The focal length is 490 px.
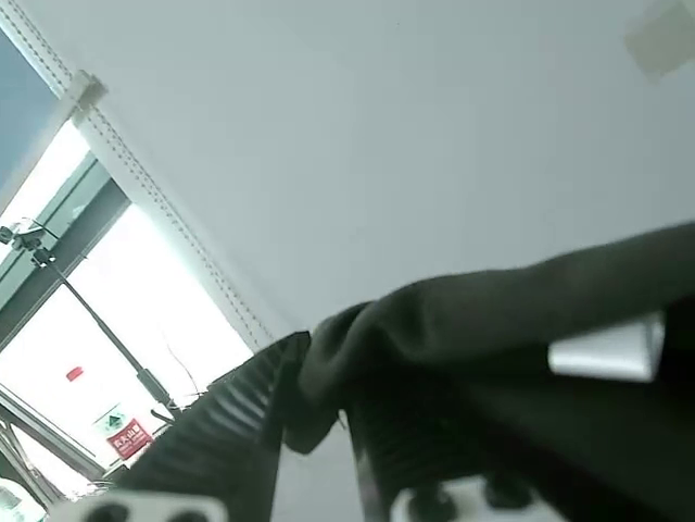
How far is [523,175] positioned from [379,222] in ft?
0.455

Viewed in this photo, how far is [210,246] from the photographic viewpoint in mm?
519

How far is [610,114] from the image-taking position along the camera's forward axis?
430mm

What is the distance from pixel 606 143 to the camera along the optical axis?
1.426 ft

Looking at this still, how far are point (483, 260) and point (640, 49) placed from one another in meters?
0.218

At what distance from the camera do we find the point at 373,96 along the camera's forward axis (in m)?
0.463

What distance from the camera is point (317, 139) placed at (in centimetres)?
48.1

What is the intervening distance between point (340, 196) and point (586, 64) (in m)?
0.244

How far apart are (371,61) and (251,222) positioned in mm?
195

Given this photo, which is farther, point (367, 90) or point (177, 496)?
point (367, 90)

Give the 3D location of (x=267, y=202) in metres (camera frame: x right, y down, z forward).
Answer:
(-0.072, -0.055, 0.501)

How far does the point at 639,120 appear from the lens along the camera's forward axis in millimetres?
427

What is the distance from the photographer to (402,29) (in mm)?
448

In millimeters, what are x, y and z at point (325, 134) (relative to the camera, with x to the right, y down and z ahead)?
(-13, -119, 478)

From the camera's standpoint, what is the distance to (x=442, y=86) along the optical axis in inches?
17.75

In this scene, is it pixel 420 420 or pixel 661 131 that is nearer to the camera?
pixel 420 420

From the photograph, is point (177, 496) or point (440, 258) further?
point (440, 258)

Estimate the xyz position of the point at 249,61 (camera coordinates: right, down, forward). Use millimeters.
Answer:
(-86, -189, 479)

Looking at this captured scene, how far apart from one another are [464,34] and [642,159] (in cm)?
19.0

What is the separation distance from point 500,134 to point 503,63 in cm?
6.0

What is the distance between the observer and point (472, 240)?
1.544 feet
